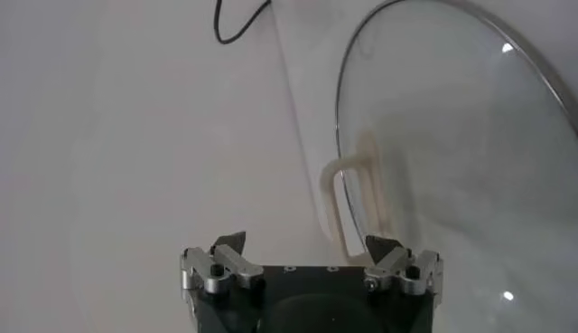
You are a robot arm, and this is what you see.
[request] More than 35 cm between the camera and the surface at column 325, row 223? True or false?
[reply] True.
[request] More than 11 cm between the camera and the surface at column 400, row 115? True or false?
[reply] True.
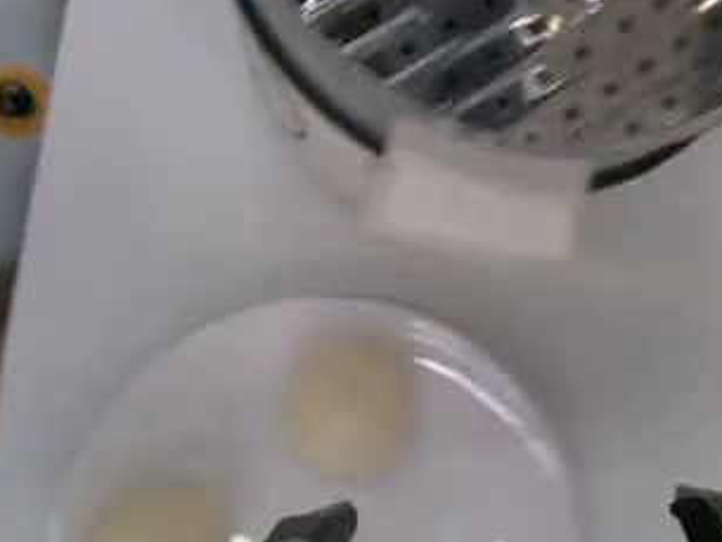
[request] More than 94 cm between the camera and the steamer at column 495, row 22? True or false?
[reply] False.
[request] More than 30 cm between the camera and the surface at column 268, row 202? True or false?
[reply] True.
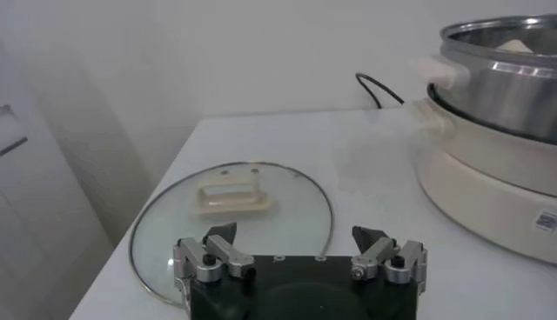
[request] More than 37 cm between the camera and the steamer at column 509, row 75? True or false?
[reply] False.
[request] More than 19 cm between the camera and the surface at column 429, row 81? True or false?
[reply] True.
